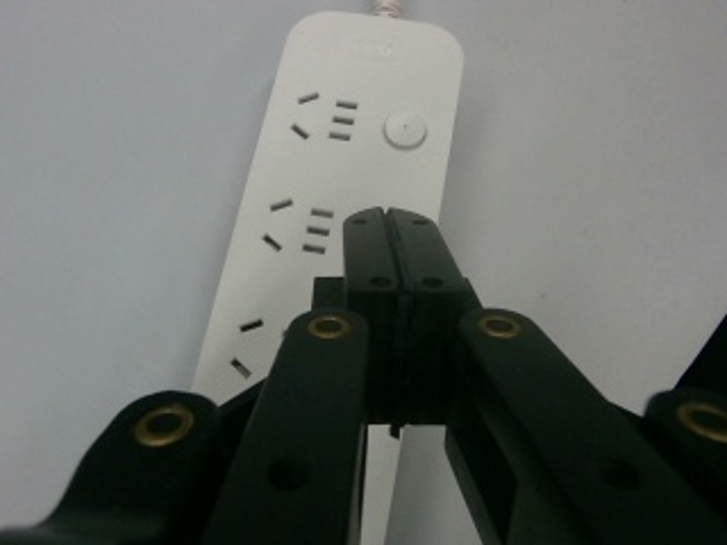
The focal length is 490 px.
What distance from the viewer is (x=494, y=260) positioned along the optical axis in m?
0.195

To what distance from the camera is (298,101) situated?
0.597 ft

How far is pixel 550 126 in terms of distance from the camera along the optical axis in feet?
0.685

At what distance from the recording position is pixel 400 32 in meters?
0.187

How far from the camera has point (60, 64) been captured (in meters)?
0.226

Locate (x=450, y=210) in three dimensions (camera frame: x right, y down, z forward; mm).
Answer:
(35, -25, 201)

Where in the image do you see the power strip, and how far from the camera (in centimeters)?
(348, 171), 17.5 centimeters

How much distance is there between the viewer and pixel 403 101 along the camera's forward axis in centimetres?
18.1

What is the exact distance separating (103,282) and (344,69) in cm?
12.8

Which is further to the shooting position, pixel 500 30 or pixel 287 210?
pixel 500 30

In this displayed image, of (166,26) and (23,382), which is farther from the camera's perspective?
(166,26)

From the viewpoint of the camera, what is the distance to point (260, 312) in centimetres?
16.4

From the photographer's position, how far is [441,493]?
0.173 meters

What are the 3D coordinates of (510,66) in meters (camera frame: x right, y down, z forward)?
(0.064, -0.090, 0.217)

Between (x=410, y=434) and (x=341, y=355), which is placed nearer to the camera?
(x=341, y=355)

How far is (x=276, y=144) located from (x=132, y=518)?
149 millimetres

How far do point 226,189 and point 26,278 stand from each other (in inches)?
3.54

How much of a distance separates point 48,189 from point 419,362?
0.652ft
